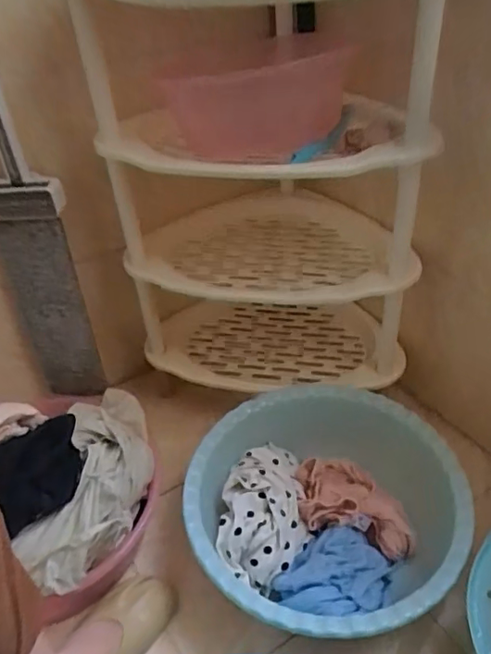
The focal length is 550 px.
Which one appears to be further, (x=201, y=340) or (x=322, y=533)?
(x=201, y=340)

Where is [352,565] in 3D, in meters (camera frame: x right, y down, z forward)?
(0.140, 0.312, 0.708)

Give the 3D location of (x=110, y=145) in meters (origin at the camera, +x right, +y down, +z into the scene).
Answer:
(-0.187, -0.252, 0.766)

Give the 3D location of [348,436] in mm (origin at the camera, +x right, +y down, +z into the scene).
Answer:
(166, 175, 871)

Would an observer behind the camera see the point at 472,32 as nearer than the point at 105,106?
Yes

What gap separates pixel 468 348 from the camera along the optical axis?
3.010 feet

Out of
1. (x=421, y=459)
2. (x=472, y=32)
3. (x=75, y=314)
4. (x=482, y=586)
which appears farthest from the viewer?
(x=75, y=314)

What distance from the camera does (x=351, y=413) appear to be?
868mm

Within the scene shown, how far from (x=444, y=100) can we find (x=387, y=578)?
25.64 inches

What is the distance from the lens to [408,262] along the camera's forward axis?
2.605ft

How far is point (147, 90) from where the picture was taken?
80.7 cm

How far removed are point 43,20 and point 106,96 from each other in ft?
0.40

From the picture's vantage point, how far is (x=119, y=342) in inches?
41.78

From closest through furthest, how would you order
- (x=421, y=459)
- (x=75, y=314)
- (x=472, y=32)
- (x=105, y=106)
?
(x=472, y=32) < (x=105, y=106) < (x=421, y=459) < (x=75, y=314)

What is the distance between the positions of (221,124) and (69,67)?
217mm

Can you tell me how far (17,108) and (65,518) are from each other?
22.96 inches

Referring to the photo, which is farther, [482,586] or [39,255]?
[39,255]

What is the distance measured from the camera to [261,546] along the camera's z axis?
0.73m

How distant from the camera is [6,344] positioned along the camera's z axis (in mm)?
931

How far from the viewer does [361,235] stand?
3.149 feet

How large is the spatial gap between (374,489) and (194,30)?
0.68 m

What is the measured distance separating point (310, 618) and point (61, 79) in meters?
0.75

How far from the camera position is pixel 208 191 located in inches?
40.47
